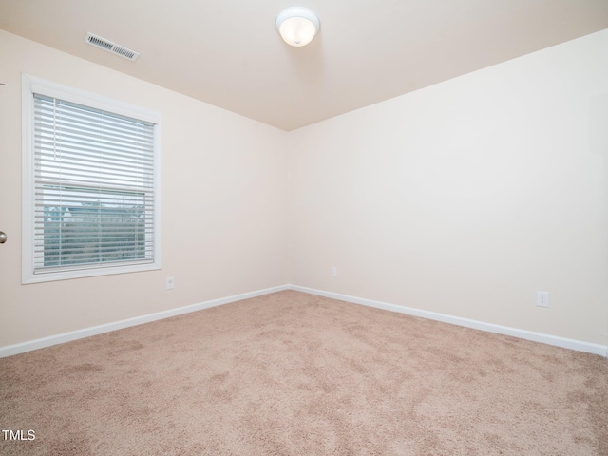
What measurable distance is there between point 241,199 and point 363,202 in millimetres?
1617

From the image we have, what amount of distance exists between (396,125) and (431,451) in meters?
3.00

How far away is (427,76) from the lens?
9.06ft

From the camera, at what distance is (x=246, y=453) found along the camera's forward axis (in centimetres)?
121

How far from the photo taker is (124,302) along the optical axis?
272cm

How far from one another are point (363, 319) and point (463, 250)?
1.23 m

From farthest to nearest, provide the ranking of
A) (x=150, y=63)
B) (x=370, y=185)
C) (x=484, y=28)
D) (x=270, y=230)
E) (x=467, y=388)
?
(x=270, y=230) → (x=370, y=185) → (x=150, y=63) → (x=484, y=28) → (x=467, y=388)

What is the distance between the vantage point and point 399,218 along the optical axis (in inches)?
127

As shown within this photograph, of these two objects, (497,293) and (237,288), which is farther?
(237,288)

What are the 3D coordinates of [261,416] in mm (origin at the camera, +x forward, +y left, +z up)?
(1445, 219, -978)

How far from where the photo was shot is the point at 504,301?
2541mm

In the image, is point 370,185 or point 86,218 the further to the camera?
point 370,185

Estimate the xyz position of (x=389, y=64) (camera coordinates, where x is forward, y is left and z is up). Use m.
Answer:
(2.54, -0.77, 1.49)

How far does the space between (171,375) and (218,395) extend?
44 cm

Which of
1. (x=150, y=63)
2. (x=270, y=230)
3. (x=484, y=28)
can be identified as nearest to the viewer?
(x=484, y=28)

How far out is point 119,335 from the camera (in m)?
2.50

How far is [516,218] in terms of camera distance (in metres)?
2.48

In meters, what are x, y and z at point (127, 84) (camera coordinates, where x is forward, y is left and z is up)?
(2.73, 1.73, 1.41)

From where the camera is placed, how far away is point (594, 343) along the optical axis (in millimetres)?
2154

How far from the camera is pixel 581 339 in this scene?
2203 millimetres

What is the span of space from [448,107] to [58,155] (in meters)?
3.66

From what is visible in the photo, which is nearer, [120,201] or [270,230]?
[120,201]

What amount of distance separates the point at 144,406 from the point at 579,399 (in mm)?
2436
